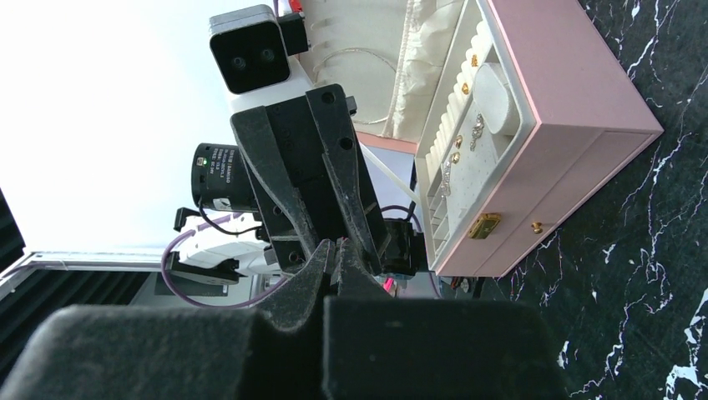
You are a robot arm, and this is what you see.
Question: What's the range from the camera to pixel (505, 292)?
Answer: About 15.7in

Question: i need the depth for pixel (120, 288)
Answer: About 131.0in

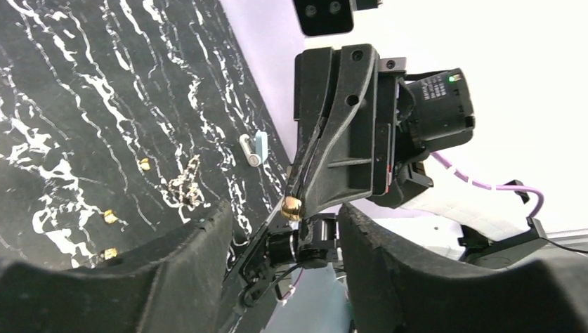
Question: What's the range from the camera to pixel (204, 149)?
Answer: About 19.7in

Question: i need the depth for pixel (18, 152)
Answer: About 10.6in

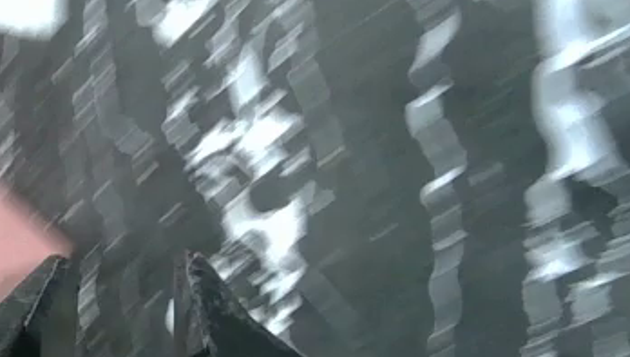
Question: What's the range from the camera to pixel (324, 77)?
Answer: About 9.9in

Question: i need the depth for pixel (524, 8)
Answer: About 8.6in

